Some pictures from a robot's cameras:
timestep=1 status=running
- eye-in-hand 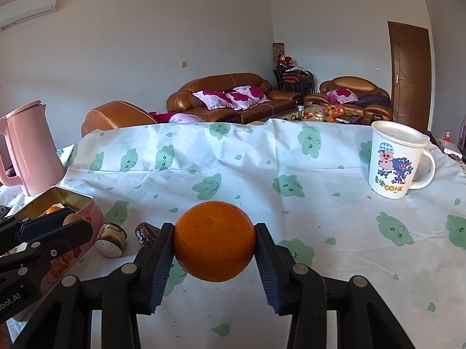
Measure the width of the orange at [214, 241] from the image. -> 4.4 centimeters
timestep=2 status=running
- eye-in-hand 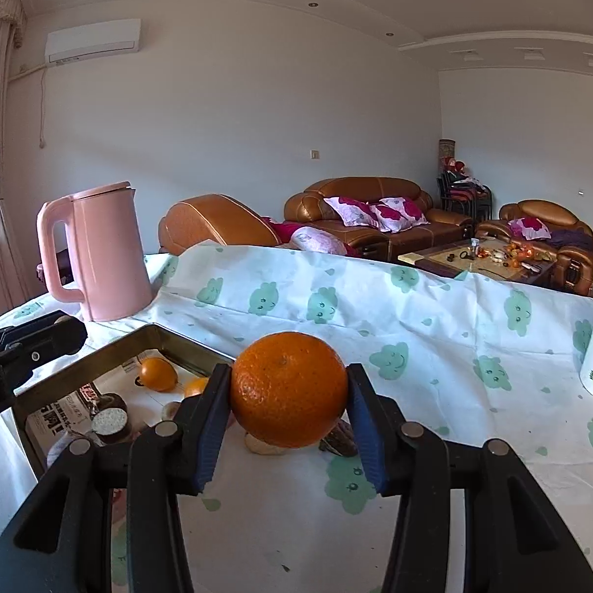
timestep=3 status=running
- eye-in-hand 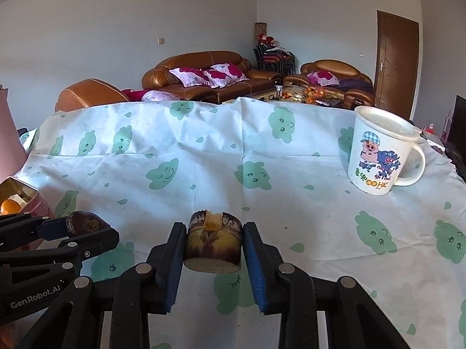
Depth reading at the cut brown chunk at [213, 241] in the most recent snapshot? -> 10.4 centimeters
